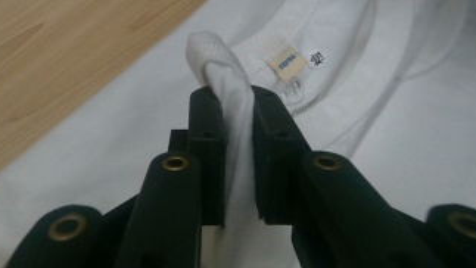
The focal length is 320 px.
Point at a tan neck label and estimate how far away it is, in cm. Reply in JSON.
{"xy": [288, 64], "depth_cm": 16.1}
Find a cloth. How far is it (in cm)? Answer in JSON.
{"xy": [380, 31], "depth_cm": 16.5}
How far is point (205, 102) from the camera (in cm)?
9.5
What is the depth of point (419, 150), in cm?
15.9
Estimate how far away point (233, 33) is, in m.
0.198
